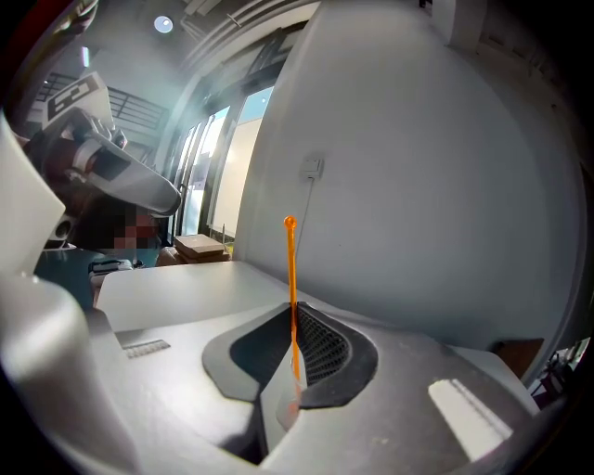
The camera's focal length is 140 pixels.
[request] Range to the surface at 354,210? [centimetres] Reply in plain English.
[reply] From where the picture was taken, the surface at 354,210 is about 50.0 cm away.
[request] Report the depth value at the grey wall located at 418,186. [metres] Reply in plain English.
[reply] The grey wall located at 418,186 has a depth from the camera of 0.390 m.
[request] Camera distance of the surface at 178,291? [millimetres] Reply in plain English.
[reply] The surface at 178,291 lies at roughly 324 mm from the camera.
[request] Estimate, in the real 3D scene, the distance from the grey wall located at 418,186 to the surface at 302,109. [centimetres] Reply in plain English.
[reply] The grey wall located at 418,186 and the surface at 302,109 sit about 65.7 cm from each other.
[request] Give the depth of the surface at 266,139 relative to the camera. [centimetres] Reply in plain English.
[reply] The depth of the surface at 266,139 is 66.4 cm.
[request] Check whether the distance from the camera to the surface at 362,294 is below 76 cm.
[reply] Yes
